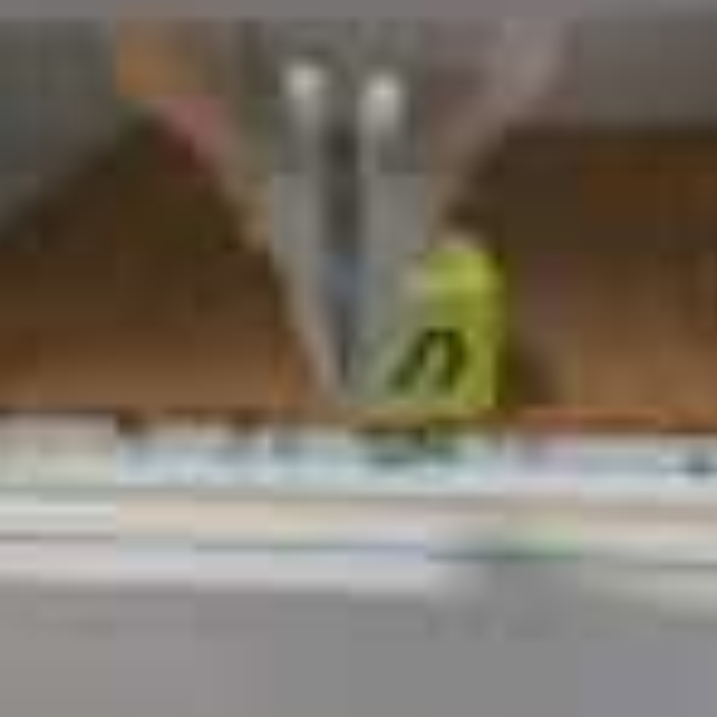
Point 644,92 has a depth from the camera of 49.0 cm.
The yellow block at 440,324 has a depth from the camera of 22.4 cm.
Point 218,547 has a depth from the camera of 21.4 cm.
Point 266,402 has a depth from the camera of 24.5 cm.
Point 595,460 has a depth from the camera of 23.4 cm.
